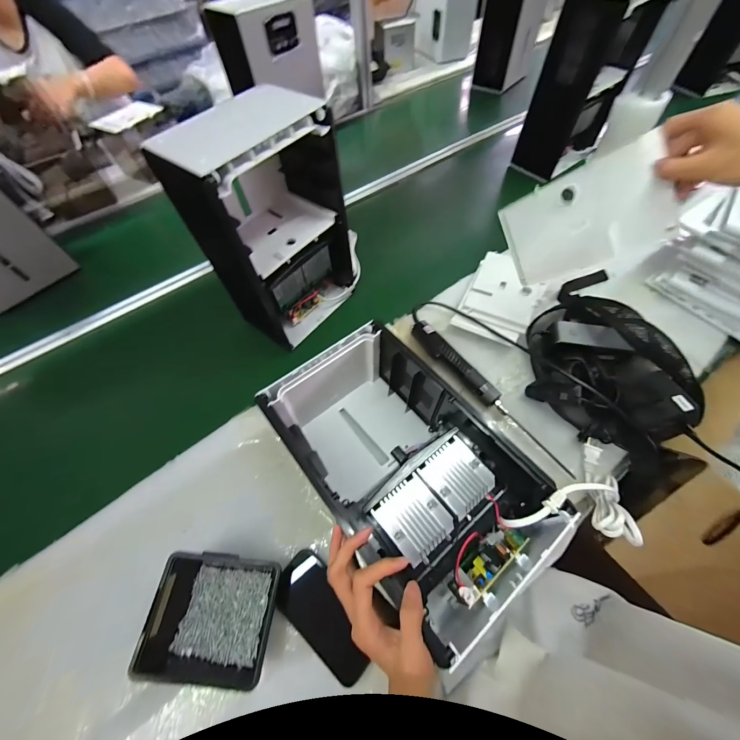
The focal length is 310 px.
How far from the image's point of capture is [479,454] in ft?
1.35

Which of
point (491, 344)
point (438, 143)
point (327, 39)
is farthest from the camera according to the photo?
point (438, 143)

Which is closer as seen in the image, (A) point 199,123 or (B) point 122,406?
(A) point 199,123

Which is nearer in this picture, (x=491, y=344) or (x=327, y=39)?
(x=491, y=344)

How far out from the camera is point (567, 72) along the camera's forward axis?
73.8 centimetres

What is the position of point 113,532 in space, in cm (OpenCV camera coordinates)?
(-37.8, 24.0, 46.3)

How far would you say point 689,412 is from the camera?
448 mm

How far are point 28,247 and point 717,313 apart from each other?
151.4cm

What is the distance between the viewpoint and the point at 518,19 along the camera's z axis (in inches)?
43.70

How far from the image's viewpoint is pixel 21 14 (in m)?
1.01

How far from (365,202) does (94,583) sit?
39.51 inches

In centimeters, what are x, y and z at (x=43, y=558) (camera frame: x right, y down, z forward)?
(-45.8, 26.5, 44.0)

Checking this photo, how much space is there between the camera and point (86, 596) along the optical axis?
42.6 cm

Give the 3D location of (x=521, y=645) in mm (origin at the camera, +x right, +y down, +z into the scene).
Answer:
(198, 361, 411)

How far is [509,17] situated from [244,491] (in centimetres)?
169.3

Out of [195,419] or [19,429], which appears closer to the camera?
[19,429]

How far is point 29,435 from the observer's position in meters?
0.81

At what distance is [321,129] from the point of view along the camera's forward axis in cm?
42.4

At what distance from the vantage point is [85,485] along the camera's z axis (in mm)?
1039

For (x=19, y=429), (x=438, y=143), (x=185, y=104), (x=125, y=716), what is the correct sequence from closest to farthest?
(x=125, y=716), (x=19, y=429), (x=185, y=104), (x=438, y=143)

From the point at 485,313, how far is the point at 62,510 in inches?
56.75

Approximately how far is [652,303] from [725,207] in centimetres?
19.5

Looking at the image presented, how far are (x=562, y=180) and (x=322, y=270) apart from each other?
1.349ft
